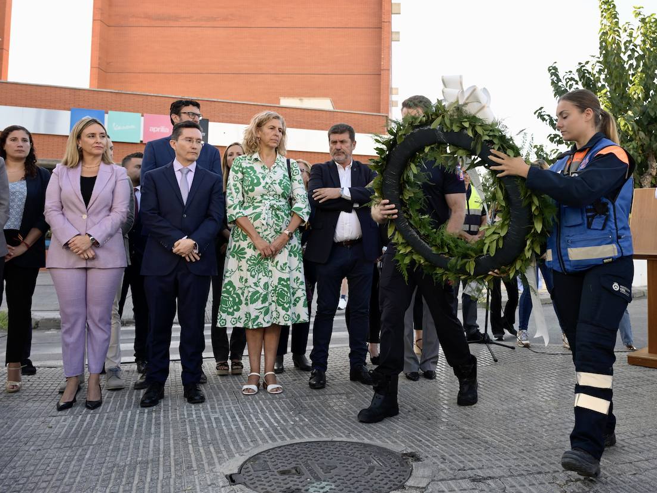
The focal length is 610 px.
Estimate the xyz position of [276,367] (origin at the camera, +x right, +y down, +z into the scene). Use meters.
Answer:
(-0.53, 1.23, 6.22)

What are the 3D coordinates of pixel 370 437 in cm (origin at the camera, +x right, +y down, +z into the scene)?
(27, 122, 391)

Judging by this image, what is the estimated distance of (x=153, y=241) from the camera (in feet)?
16.8

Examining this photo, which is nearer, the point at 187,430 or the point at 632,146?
the point at 187,430

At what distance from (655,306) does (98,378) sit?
5.40m

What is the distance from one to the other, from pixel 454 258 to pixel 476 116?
949 millimetres

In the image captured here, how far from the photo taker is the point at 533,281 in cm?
387

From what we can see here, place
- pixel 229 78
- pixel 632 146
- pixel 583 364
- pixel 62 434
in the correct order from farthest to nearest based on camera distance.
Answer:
1. pixel 229 78
2. pixel 632 146
3. pixel 62 434
4. pixel 583 364

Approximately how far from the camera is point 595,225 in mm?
3431

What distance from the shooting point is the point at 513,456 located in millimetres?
3496

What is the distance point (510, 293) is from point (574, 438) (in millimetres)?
5353

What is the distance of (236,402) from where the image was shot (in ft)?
15.9

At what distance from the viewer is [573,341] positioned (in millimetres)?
3657

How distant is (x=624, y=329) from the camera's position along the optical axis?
7325 mm

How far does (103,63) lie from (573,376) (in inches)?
1542

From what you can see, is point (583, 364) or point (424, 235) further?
point (424, 235)

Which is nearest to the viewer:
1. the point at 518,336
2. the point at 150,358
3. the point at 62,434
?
the point at 62,434

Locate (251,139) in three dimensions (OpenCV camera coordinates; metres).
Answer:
(-0.69, -0.95, 5.44)

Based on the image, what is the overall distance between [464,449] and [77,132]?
3.88 metres

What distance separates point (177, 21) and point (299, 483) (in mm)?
40961

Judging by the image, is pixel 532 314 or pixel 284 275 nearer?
pixel 284 275

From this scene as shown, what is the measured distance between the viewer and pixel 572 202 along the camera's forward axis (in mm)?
3323

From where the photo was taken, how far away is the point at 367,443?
3.73 m
